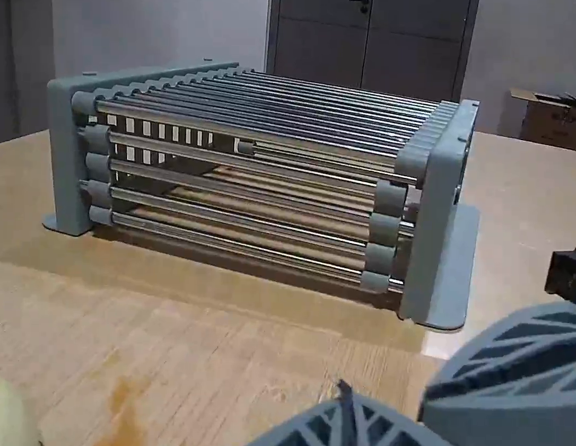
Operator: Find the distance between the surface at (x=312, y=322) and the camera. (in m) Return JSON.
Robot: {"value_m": 0.26}
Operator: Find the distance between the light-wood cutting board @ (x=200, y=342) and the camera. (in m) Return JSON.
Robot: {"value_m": 0.21}
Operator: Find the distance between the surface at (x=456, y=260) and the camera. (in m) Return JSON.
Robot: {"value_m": 0.34}
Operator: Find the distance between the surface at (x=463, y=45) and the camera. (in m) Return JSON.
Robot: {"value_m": 3.91}
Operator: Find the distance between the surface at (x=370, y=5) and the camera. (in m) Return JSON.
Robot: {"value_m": 4.04}
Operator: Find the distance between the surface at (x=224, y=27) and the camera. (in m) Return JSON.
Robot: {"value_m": 3.65}
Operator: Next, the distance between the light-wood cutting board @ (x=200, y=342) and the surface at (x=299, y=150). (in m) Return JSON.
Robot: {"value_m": 0.11}
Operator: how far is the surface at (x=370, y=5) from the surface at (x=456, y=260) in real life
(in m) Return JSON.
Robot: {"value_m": 4.10}
